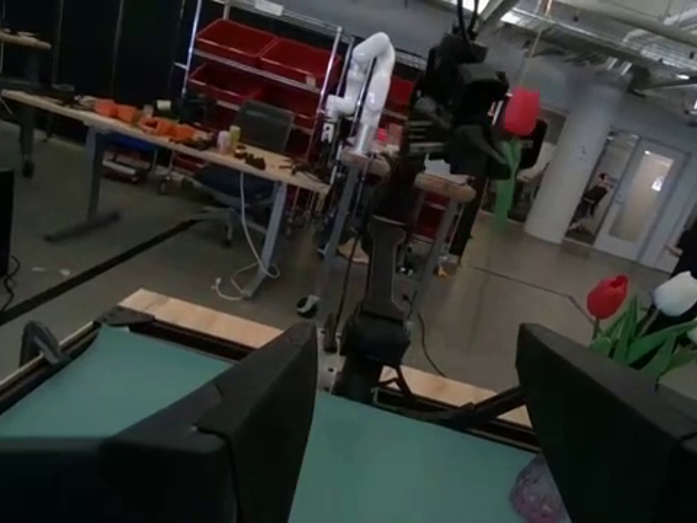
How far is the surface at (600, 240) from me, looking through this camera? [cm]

Roughly 520.7 cm.

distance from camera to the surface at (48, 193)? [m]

Roughly 3.626 m.

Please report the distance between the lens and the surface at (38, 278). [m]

Roughly 2.518 m.

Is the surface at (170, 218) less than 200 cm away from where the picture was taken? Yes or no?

No.

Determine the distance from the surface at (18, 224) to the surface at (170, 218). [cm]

Roughly 104.6 cm.

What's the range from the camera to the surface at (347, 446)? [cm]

Roughly 58.4 cm.

